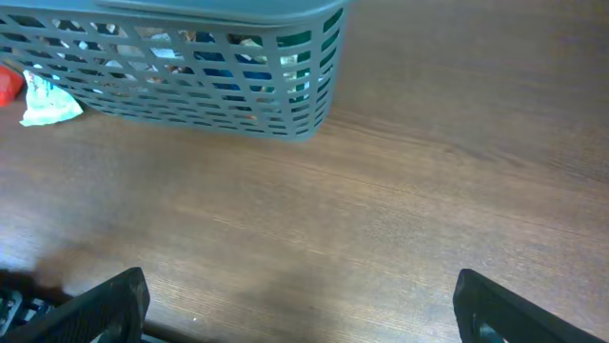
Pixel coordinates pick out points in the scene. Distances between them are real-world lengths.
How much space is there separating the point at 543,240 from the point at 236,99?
407mm

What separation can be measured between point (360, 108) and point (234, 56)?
26.1cm

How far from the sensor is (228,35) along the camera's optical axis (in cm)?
22.9

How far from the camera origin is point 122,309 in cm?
8.2

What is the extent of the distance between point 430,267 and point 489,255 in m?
0.07

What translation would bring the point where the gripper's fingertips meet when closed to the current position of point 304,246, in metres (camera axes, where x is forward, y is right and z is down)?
(0.305, 0.004, 0.063)

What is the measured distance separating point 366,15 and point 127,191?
47.1cm

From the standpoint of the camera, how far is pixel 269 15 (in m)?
0.18

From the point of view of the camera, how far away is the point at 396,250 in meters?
0.39

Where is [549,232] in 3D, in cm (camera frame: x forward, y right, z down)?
(38.1, 30.9, 7.7)

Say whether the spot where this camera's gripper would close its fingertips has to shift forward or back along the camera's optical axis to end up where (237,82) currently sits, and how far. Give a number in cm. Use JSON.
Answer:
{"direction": "forward", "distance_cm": 18.6}

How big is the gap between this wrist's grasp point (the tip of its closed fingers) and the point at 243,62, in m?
0.21

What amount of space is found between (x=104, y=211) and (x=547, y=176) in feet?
2.00

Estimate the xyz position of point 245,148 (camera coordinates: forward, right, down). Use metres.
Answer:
(0.454, -0.082, -0.033)

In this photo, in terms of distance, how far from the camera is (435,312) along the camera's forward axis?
0.36m

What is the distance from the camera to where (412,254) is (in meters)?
0.39

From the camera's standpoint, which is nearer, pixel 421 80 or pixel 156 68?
pixel 156 68

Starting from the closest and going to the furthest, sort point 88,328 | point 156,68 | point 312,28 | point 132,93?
1. point 88,328
2. point 312,28
3. point 156,68
4. point 132,93

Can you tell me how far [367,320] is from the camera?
36.4 centimetres

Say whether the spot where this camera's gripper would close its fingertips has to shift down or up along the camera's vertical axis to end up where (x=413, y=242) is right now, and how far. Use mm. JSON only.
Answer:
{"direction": "down", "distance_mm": 56}

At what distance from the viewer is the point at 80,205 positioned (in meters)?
0.44

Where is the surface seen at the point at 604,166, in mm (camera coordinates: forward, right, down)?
(403, 399, -5)

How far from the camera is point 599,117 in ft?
1.40

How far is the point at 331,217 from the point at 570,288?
290 millimetres

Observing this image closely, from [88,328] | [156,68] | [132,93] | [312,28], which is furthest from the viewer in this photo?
[132,93]

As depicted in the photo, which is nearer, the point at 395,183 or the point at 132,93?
the point at 132,93

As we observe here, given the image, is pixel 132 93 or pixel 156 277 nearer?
pixel 132 93
